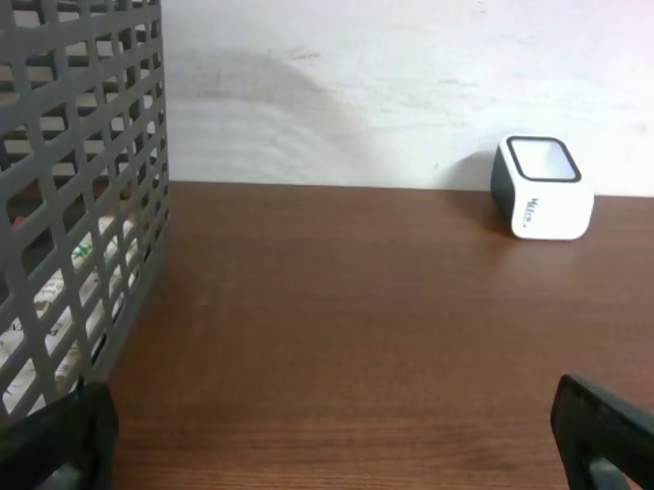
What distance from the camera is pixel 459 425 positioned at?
29.1 cm

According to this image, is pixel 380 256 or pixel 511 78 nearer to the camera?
pixel 380 256

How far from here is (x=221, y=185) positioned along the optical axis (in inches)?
24.62

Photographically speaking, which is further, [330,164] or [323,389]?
[330,164]

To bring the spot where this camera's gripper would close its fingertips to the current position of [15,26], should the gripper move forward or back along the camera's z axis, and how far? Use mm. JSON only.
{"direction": "forward", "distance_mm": 78}

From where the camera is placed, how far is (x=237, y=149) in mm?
619

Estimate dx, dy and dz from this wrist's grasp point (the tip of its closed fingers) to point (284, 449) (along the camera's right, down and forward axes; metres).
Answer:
(-0.028, 0.093, 0.179)

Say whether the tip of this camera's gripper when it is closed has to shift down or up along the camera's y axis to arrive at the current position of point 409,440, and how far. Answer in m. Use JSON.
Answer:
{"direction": "down", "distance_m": 0.091}

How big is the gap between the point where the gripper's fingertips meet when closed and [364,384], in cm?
23.7

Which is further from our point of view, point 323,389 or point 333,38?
point 333,38

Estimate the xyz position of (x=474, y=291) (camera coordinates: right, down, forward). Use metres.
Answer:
(0.142, 0.045, 0.421)

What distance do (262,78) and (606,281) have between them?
18.30 inches

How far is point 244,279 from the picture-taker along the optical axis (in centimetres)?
43.2

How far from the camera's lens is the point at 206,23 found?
54.2cm

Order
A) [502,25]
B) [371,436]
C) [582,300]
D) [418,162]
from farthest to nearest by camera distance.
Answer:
[418,162], [502,25], [582,300], [371,436]

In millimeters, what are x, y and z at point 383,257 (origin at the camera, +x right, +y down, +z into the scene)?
(61, 14, 472)

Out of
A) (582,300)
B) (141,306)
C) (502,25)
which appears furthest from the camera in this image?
(502,25)

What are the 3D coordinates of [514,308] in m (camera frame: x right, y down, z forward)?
(0.172, 0.058, 0.401)

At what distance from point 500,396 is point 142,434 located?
0.24 meters

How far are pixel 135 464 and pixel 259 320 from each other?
0.476ft

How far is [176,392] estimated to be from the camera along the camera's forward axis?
1.025ft

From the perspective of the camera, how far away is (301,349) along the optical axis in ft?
1.15

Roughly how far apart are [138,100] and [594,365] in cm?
39.8

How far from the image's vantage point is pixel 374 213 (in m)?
0.56

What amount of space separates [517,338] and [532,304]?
56 mm

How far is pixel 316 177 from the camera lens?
2.087 ft

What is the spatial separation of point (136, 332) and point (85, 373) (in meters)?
0.11
